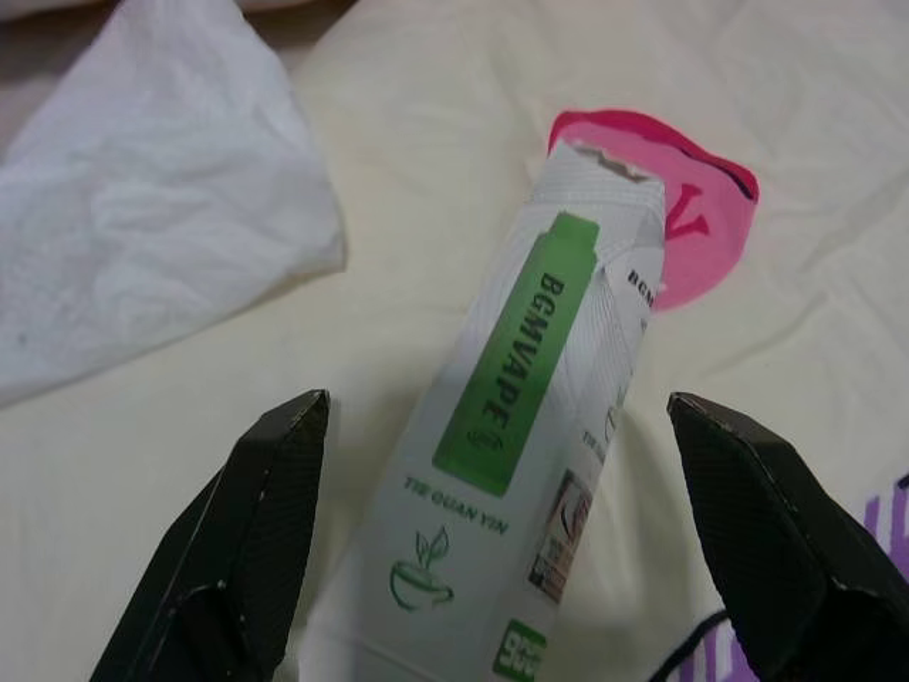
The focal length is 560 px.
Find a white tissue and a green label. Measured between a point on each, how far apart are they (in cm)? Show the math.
White tissue: pixel (165, 191), depth ≈ 12.0 cm
Green label: pixel (487, 432), depth ≈ 11.1 cm
Gap in the image plane ≈ 8.7 cm
Depth gap = 12.0 − 11.1 = 0.9 cm
Distance = √(gap in the image plane² + depth gap²) = √(8.7² + 0.9²) = 8.7 cm
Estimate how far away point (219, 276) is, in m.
0.124
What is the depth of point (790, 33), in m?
0.217
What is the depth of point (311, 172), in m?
0.124
